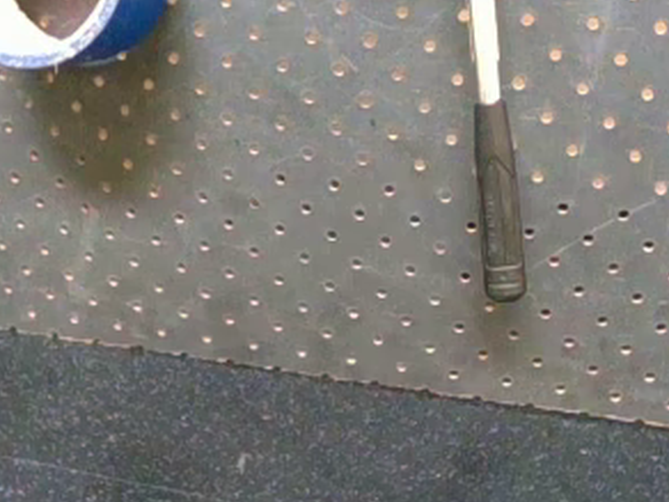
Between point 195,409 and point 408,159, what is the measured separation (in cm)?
15.9

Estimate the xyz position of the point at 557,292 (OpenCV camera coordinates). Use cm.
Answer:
(10.4, 1.9, 34.7)

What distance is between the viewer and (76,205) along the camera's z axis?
38.9cm

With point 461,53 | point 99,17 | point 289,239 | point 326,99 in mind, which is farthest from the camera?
point 289,239

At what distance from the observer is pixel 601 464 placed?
13.21 inches

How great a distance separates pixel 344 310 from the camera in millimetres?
376

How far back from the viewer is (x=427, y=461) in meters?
0.34

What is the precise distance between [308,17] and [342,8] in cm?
1.5

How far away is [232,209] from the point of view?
14.58 inches

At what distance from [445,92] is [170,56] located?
12.7cm

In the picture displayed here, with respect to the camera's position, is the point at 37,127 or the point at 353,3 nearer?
the point at 353,3

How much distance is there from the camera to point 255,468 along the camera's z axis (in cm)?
33.2

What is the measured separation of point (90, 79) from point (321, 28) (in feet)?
0.38

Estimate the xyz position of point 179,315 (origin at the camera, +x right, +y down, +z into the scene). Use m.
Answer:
(-0.082, 0.034, 0.399)

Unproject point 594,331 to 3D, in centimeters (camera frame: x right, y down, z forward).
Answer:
(12.2, 3.8, 34.9)

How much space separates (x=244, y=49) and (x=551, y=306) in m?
0.18

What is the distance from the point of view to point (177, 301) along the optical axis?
0.40 metres

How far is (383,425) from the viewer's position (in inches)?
14.10

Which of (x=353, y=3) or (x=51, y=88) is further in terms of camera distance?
(x=51, y=88)

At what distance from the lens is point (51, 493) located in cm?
31.6

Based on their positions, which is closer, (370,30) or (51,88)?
(370,30)

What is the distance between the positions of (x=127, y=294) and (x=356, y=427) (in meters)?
0.14

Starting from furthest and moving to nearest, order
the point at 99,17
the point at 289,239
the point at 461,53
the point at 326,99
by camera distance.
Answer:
the point at 289,239
the point at 326,99
the point at 461,53
the point at 99,17
